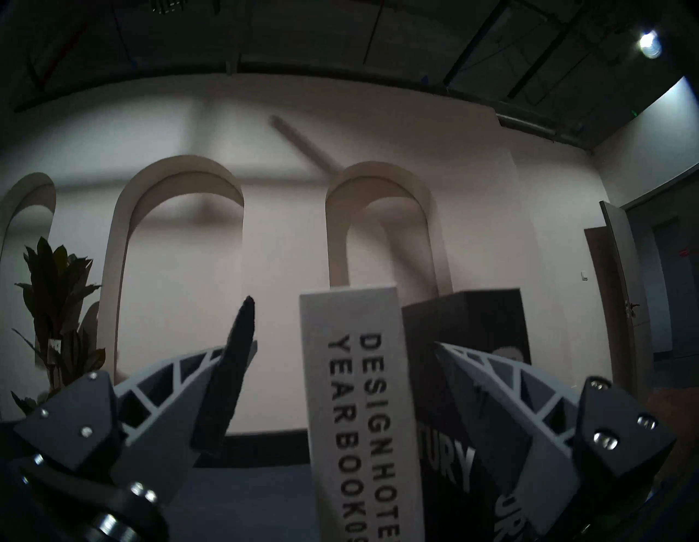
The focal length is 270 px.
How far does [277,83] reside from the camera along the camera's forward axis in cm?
185.1

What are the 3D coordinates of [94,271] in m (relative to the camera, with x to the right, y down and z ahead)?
(-1.415, -0.008, 1.285)

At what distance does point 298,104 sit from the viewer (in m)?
1.83

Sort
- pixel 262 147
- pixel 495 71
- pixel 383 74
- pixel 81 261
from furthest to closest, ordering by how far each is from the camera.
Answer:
pixel 495 71 → pixel 383 74 → pixel 262 147 → pixel 81 261

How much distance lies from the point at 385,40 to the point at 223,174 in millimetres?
3189

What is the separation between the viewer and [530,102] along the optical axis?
3.06 metres

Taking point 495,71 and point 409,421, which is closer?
point 409,421

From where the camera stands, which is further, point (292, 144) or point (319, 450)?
point (292, 144)

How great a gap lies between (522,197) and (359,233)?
1.38m

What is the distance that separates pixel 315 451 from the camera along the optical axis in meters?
0.10

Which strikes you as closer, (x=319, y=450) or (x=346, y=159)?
(x=319, y=450)

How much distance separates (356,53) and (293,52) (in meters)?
0.87

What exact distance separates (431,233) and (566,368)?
1382 millimetres

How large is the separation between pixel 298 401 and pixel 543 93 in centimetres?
502.6

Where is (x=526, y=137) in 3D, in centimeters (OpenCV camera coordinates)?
(193.4, -144.3, 254.7)

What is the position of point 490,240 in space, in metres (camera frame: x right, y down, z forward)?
(1.024, -0.223, 1.814)

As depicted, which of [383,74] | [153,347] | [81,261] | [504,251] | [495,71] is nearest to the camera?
[81,261]

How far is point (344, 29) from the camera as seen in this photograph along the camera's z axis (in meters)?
3.01

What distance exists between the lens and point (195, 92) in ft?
5.60

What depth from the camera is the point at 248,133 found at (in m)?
1.69

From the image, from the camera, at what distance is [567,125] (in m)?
2.49

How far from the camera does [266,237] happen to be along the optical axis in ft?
5.01

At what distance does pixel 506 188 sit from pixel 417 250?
915 millimetres
